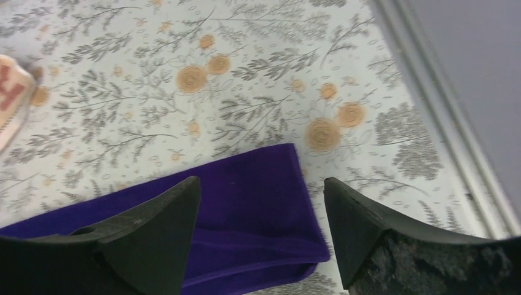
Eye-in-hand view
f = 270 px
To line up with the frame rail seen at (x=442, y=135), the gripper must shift right.
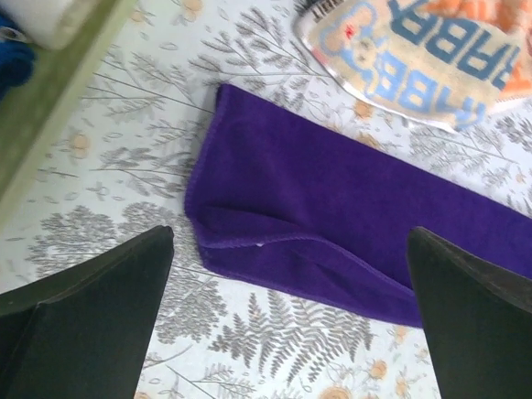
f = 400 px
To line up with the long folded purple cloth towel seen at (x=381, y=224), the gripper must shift right.
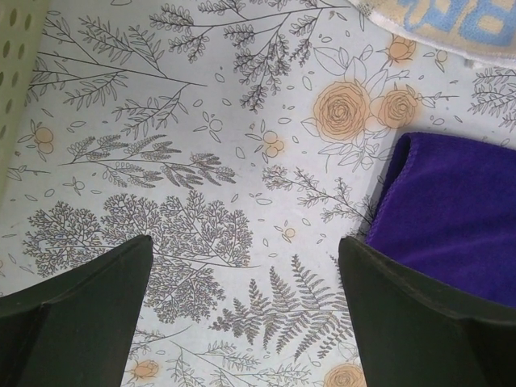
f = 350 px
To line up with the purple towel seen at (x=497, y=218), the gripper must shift right.
